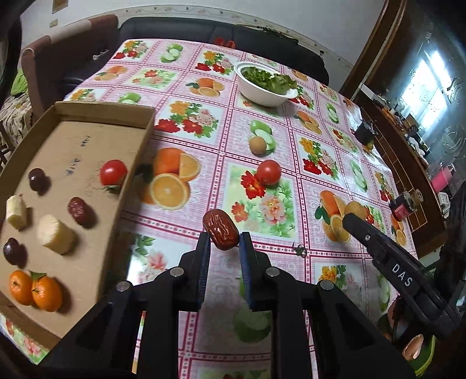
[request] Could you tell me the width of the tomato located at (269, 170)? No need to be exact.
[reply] 0.03 m.
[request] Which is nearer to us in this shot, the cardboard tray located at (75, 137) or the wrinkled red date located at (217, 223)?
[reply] The wrinkled red date.
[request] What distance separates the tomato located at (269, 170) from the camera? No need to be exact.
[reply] 0.22 m.
